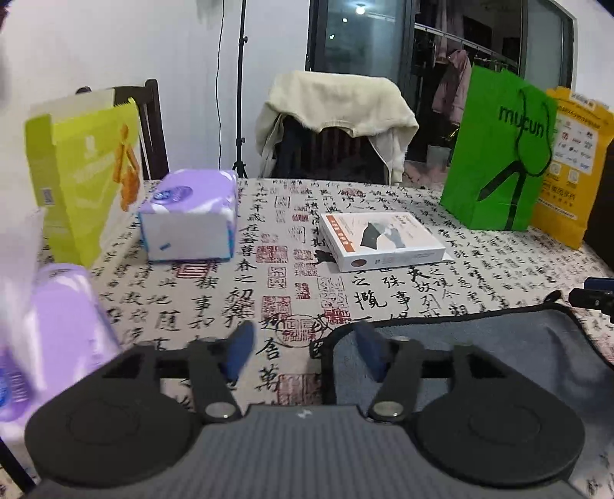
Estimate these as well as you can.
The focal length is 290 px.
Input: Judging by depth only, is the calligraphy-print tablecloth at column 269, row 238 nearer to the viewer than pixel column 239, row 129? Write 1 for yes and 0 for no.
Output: 1
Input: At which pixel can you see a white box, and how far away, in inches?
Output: column 384, row 240, 12 inches
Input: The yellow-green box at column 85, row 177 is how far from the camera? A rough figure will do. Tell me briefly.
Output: The depth is 9 inches.
